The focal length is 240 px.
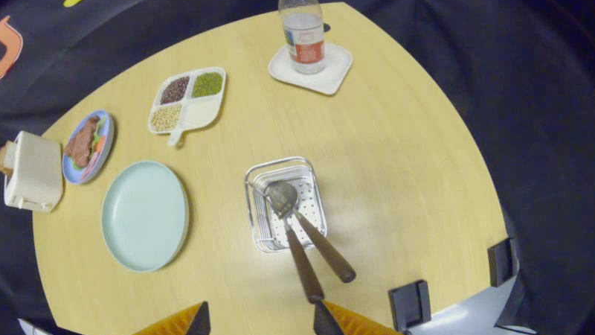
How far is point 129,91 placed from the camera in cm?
47.8

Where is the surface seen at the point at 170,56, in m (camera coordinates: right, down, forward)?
(-0.314, -0.356, 0.503)

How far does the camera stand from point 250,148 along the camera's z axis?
367 millimetres

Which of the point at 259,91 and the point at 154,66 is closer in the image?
the point at 259,91

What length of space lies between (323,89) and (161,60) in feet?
1.490

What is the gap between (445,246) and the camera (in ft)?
0.912

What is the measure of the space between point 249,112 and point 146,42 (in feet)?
1.729

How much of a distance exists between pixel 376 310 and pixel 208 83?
52.3 centimetres

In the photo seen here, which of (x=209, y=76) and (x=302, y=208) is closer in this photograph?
(x=302, y=208)

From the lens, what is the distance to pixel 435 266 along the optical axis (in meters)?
0.270

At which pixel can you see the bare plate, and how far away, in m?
[145, 215], 0.343 m

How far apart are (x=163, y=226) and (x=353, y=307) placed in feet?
1.064

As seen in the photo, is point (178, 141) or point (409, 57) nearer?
point (178, 141)

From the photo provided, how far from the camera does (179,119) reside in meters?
0.390

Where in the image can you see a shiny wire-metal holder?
[310, 200]

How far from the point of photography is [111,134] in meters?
0.410

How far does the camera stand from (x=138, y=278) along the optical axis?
0.309m

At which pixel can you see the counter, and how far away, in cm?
(394, 175), 32.4 cm

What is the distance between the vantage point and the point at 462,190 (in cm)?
30.3

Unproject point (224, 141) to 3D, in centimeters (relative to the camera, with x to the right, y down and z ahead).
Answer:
(-11.8, -5.0, 37.8)
